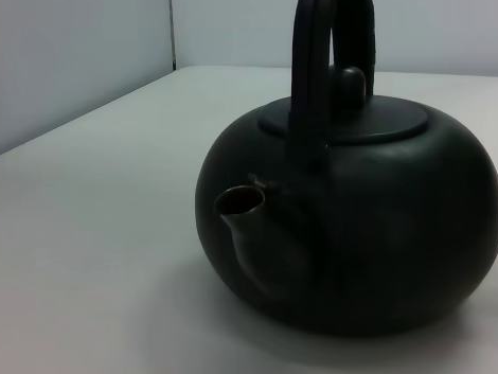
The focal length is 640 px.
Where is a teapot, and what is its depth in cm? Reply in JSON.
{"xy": [349, 203], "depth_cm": 24.4}
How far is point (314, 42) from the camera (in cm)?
24.4
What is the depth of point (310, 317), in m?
0.264
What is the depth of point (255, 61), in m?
0.793
